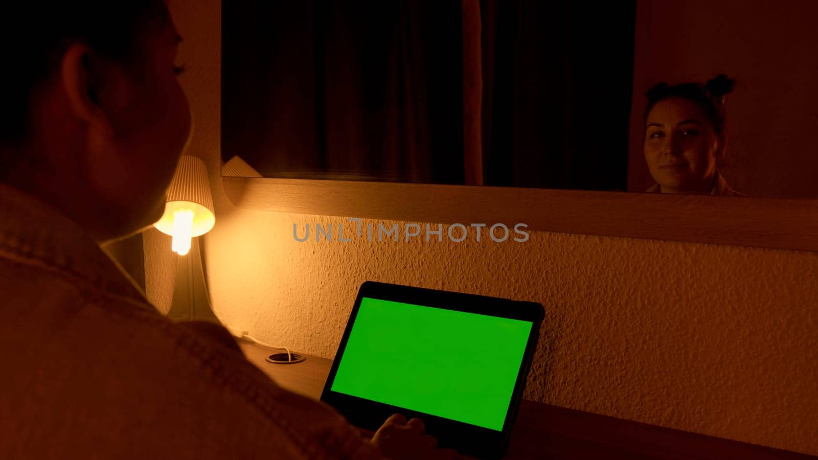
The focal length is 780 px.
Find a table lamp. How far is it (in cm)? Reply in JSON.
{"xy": [183, 230], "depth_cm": 124.4}
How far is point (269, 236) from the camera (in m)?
1.265
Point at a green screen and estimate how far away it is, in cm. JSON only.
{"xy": [433, 361], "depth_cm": 99.5}
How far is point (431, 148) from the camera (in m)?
1.082
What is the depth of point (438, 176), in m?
1.080
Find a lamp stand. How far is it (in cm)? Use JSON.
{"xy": [191, 289], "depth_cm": 130.5}
